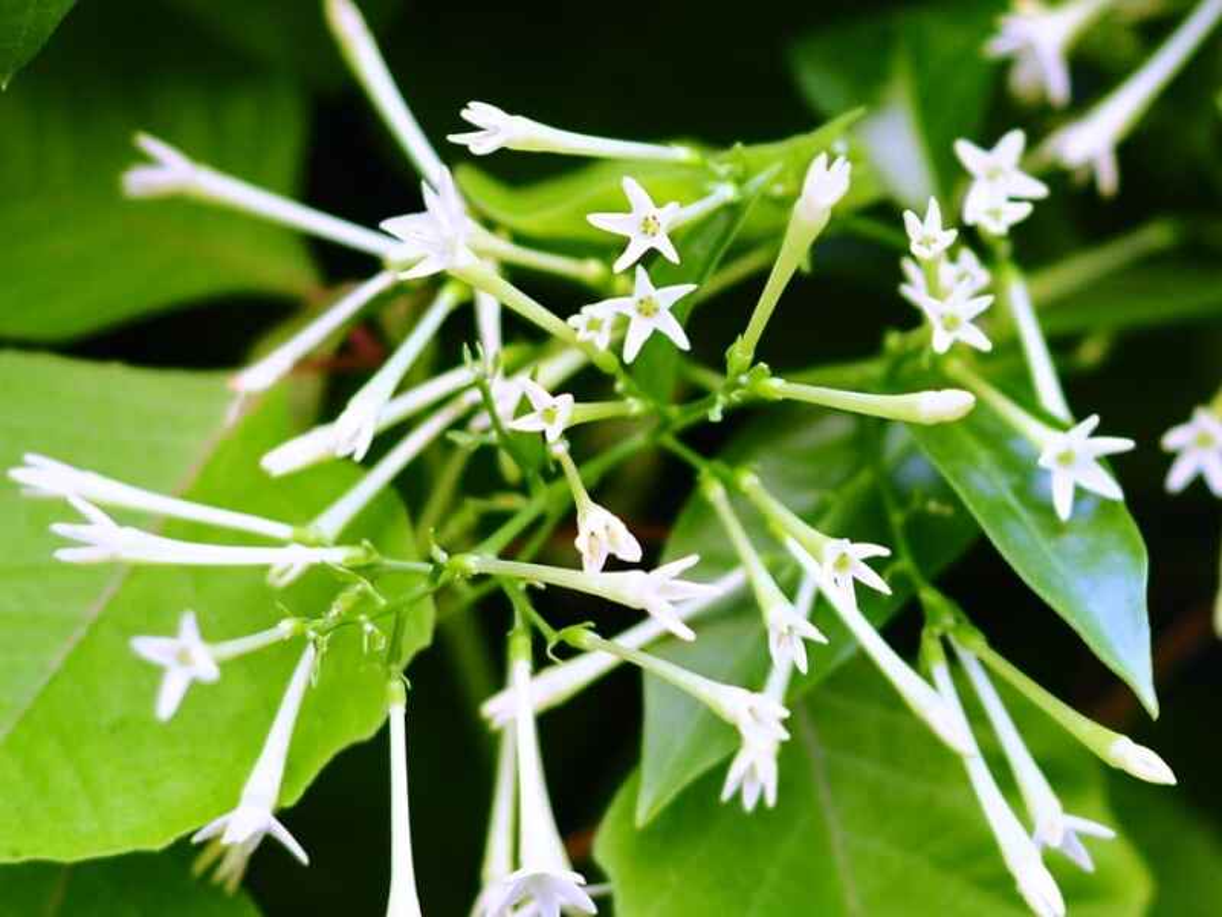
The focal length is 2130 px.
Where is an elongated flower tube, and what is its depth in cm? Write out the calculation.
Pixel: (182, 552)
Endpoints: (51, 528), (368, 561)
Apparent span = sqrt((368 - 51)^2 + (561 - 528)^2) = 319 px
True span: about 2.3 cm
Distance = focal length * true span / apparent span = 2130 * 2.3 / 319 = 15.4 cm
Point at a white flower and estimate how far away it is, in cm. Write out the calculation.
Pixel: (261, 787)
Endpoints: (228, 885), (310, 644)
Apparent span = sqrt((310 - 228)^2 + (885 - 644)^2) = 255 px
True span: about 1.8 cm
Distance = focal length * true span / apparent span = 2130 * 1.8 / 255 = 15.0 cm
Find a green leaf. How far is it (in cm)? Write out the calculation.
Pixel: (663, 185)
Endpoints: (477, 207), (868, 170)
Apparent span = sqrt((868 - 477)^2 + (207 - 170)^2) = 393 px
True span: about 3.3 cm
Distance = focal length * true span / apparent span = 2130 * 3.3 / 393 = 17.9 cm
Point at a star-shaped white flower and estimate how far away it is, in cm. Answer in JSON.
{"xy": [177, 662], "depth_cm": 14.8}
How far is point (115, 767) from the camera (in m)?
0.163
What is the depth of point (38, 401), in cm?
18.5
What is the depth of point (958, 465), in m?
0.170
